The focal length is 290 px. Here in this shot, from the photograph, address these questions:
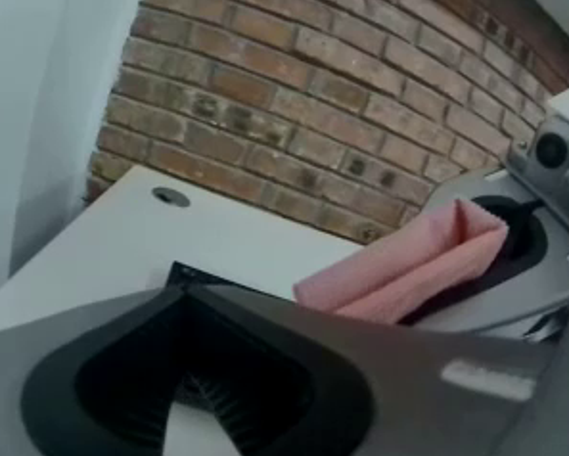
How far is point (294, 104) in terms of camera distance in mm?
519

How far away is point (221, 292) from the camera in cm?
11.3

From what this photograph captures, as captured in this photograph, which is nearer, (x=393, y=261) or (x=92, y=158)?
(x=393, y=261)

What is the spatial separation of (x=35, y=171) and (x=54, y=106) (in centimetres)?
10.9

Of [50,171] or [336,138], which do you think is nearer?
[50,171]

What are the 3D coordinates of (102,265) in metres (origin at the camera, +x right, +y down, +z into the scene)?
(-0.166, 0.044, 0.242)

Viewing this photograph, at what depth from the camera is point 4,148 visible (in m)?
0.24

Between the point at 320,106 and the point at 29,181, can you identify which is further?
the point at 320,106

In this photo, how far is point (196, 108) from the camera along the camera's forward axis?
1.570 ft

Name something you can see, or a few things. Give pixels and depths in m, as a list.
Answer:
- cloth [399,274]: 0.110 m

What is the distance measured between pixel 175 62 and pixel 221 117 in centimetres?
13.6

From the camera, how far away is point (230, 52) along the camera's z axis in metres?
0.45

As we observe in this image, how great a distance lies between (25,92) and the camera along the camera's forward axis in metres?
0.23

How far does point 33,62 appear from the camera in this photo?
0.712ft

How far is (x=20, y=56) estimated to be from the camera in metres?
0.19

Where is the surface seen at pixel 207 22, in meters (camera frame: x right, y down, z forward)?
(-0.114, -0.362, 0.417)

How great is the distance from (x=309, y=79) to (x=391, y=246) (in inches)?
18.87

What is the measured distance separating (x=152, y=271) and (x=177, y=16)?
441mm
